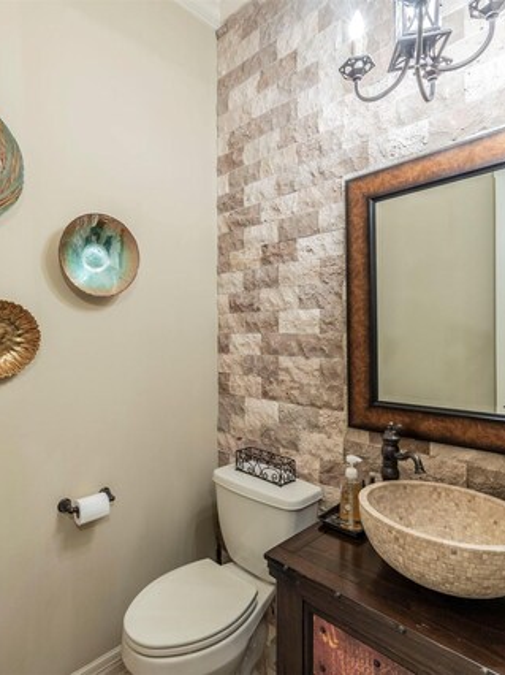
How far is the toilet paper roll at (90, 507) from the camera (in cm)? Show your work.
Edge pixels: (74, 515), (111, 502)
Actual size: about 15.1 cm
Size in pixels = sqrt((111 - 74)^2 + (515 - 502)^2) = 39 px
Focal length: about 390 px
Depth = focal length * actual size / size in pixels = 390 * 15.1 / 39 = 151.0 cm
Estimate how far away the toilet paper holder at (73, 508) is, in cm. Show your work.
Edge pixels: (57, 509), (113, 494)
Actual size: about 22.1 cm
Size in pixels = sqrt((113 - 57)^2 + (509 - 494)^2) = 58 px
Depth = focal length * actual size / size in pixels = 390 * 22.1 / 58 = 148.6 cm
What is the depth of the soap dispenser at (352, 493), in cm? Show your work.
Edge pixels: (352, 454), (349, 531)
Actual size: about 24.4 cm
Size in pixels = sqrt((352 - 349)^2 + (531 - 454)^2) = 77 px
Depth = focal length * actual size / size in pixels = 390 * 24.4 / 77 = 123.6 cm
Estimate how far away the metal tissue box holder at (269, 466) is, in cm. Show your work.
Edge pixels: (234, 456), (297, 475)
Actual size: about 27.7 cm
Size in pixels = sqrt((297 - 234)^2 + (475 - 456)^2) = 66 px
Depth = focal length * actual size / size in pixels = 390 * 27.7 / 66 = 163.7 cm
